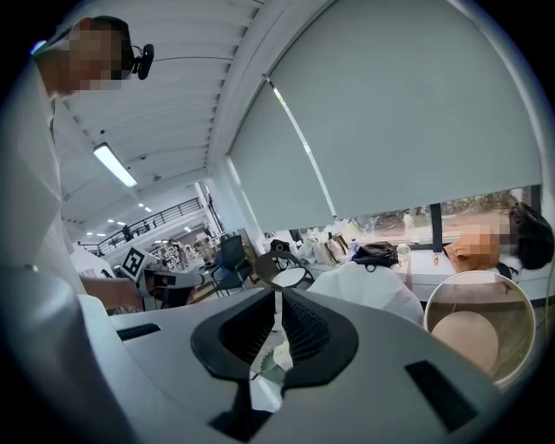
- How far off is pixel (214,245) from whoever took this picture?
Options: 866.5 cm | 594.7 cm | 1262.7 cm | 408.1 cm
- 408.1 cm
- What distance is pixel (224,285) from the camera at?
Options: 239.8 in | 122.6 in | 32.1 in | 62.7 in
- 62.7 in
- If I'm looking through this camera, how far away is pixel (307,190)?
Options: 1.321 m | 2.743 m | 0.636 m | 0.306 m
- 1.321 m
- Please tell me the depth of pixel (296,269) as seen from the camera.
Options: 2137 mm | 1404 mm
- 1404 mm
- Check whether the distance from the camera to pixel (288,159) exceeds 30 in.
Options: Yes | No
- Yes
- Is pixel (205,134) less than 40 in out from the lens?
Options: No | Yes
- No
